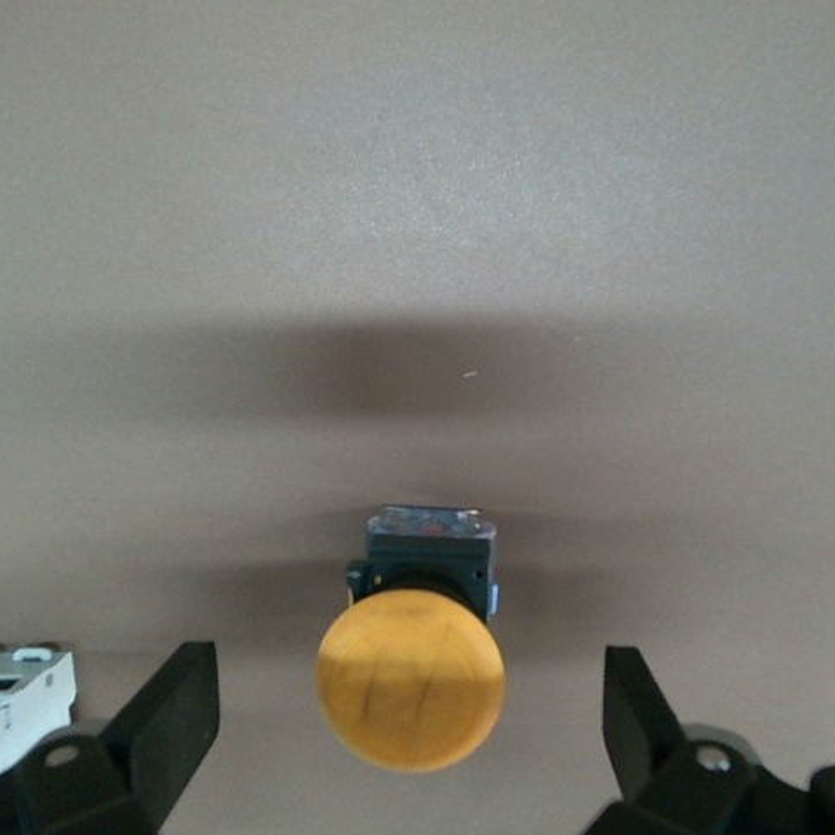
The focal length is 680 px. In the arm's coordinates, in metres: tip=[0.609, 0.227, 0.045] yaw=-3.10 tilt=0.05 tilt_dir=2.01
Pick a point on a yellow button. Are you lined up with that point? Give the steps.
Yellow button: at (409, 661)
Spot straight below the gripper: (417, 665)
Error right in the image ≈ 0.000 m
Error up in the image ≈ 0.016 m
Image right, in the arm's axes = (cos(yaw), sin(yaw)) = (cos(-3.10), sin(-3.10)) = (-0.999, -0.042)
Image up, in the arm's axes = (-sin(yaw), cos(yaw)) = (0.042, -0.999)
Move = error right × image right + error up × image up = 0.000 × (-0.999, -0.042) + 0.016 × (0.042, -0.999) = (0.001, -0.016) m
Goal = tip + move = (0.609, 0.227) + (0.001, -0.016) = (0.610, 0.211) m
Distance to move = √(0.001² + (-0.016)²) = 0.016 m
Lined up (within 0.02 m)? 0.016 < 0.02, so yes
